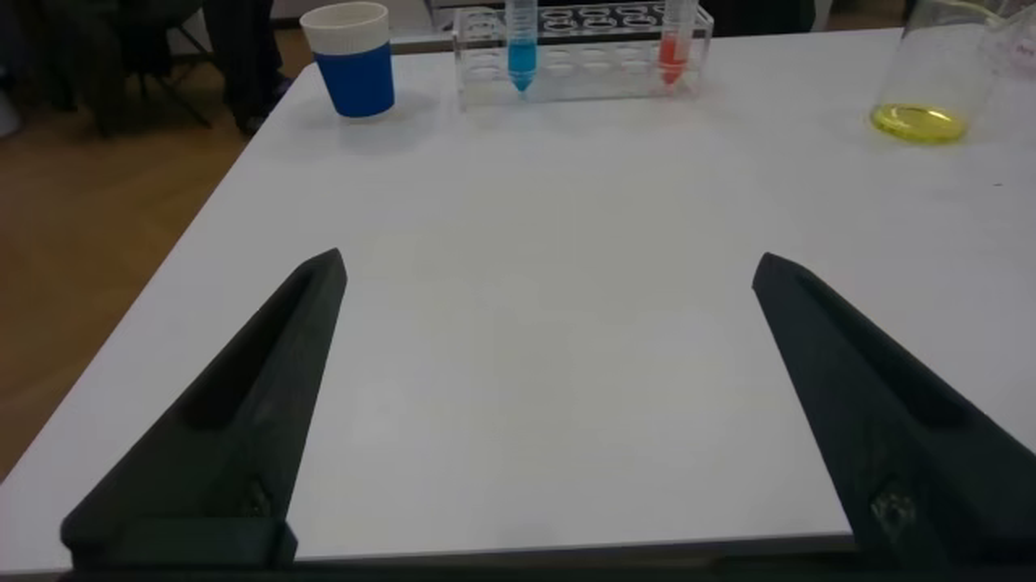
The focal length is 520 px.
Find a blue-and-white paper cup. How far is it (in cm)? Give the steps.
Pixel: (347, 26)
Endpoints: (318, 63), (390, 57)
Span in pixels = sqrt((390 - 318)^2 + (63 - 57)^2) = 72 px
Actual span: about 6.4 cm
Distance = focal length * actual span / span in pixels = 520 * 6.4 / 72 = 46.2 cm
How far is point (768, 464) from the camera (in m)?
0.23
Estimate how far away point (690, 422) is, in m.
0.25
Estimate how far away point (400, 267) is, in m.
0.34
